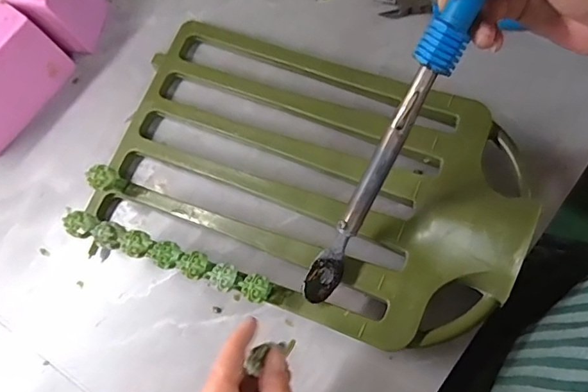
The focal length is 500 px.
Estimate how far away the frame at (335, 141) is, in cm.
38.6
